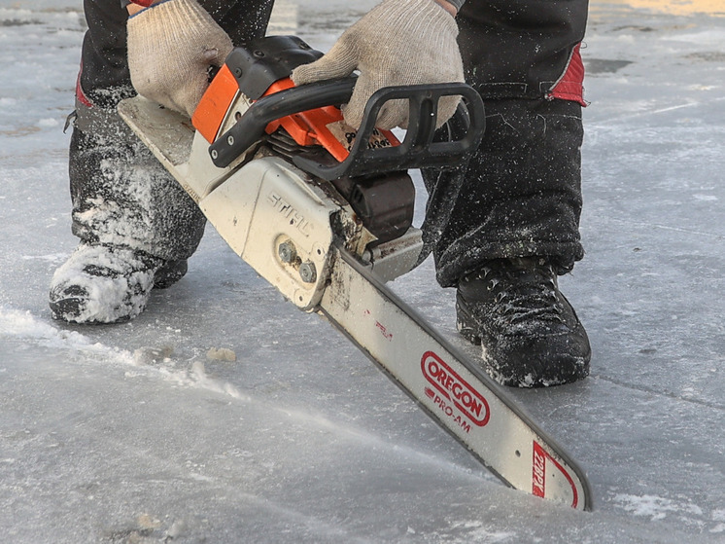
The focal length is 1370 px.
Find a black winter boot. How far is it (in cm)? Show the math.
Pixel: (523, 324)
Endpoints: (476, 272), (573, 380)
Apparent span = sqrt((573 - 476)^2 + (380 - 272)^2) = 145 px
True span ≈ 18.0 cm
Distance from the camera = focal length * true span / apparent span = 1370 * 18.0 / 145 = 170.1 cm
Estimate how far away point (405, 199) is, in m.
1.473
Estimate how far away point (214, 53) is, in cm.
157.3
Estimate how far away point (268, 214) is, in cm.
150.0
